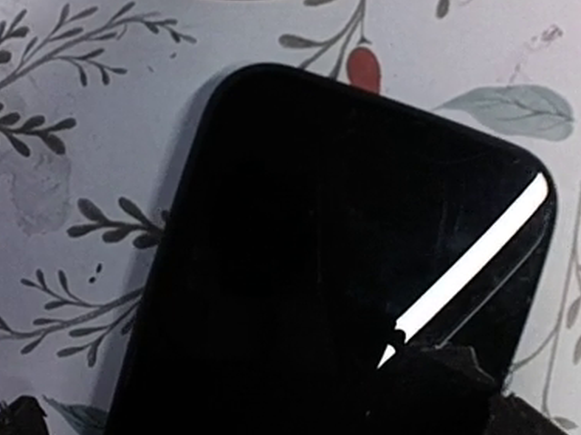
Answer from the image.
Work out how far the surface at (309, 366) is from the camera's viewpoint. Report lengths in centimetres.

9.8 cm

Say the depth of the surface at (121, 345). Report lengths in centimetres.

10.3 cm

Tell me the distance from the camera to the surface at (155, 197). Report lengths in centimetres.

10.2 cm

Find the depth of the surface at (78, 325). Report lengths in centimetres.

10.3 cm

